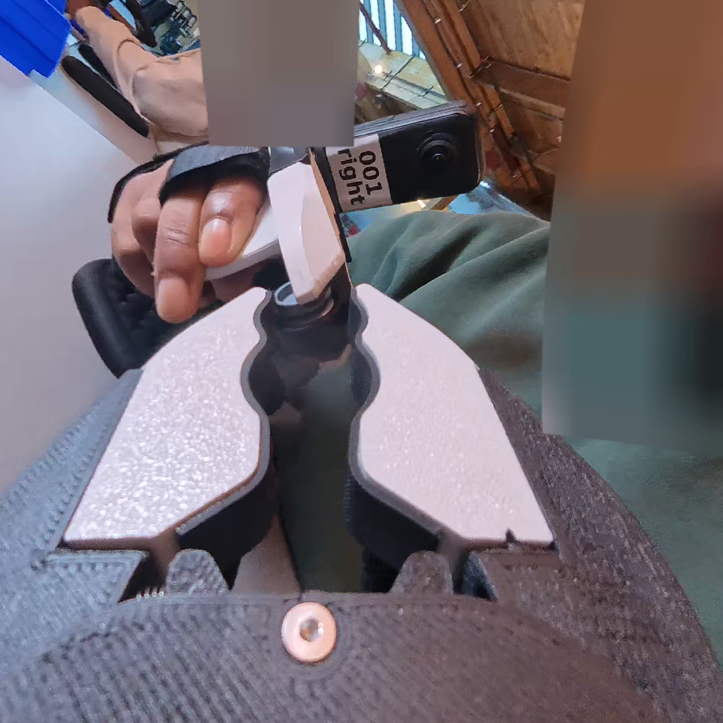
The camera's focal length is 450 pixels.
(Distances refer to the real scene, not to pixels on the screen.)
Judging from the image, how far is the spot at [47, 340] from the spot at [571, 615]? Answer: The distance is about 25 cm.
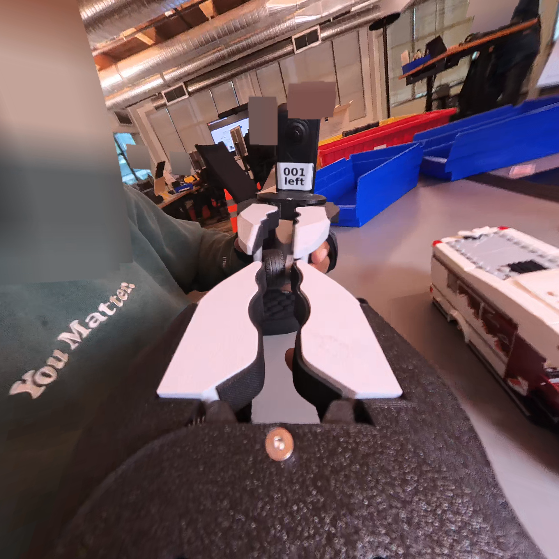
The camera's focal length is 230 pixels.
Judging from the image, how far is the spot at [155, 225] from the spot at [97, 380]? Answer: The distance is about 24 cm.
